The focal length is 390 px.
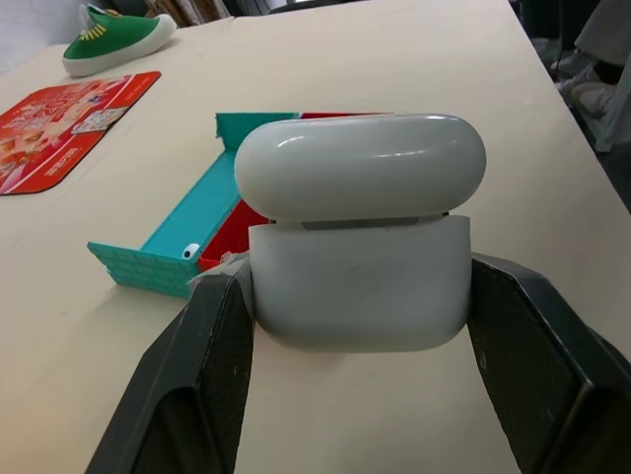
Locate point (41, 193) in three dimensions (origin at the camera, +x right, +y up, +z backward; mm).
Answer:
(-238, 42, -341)

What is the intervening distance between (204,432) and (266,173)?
48 mm

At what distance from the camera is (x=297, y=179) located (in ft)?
0.252

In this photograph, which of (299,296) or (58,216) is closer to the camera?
(299,296)

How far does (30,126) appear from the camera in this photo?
0.462m

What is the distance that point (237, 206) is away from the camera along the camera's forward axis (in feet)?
0.692

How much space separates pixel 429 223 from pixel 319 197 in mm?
25

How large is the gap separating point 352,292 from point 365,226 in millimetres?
15

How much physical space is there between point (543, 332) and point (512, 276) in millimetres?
14

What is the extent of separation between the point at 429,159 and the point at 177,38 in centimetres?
70.0

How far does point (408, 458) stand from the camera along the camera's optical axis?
0.112 metres

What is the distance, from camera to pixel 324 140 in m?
0.077

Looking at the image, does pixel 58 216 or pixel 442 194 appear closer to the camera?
pixel 442 194

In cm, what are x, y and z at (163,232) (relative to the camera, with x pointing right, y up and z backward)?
(-9.7, 0.5, -25.5)

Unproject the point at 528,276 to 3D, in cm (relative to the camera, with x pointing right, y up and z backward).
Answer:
(4.2, -0.7, -7.3)

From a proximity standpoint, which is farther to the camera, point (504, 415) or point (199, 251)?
point (199, 251)

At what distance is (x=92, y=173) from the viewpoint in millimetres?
351

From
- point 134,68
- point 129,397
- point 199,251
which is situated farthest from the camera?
point 134,68

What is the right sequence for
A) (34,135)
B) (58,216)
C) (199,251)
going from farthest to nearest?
(34,135)
(58,216)
(199,251)

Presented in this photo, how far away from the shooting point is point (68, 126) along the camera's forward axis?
43.8 cm

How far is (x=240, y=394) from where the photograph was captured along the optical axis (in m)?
0.075

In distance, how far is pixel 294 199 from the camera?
79mm

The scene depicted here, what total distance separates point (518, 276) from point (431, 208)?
0.84 inches
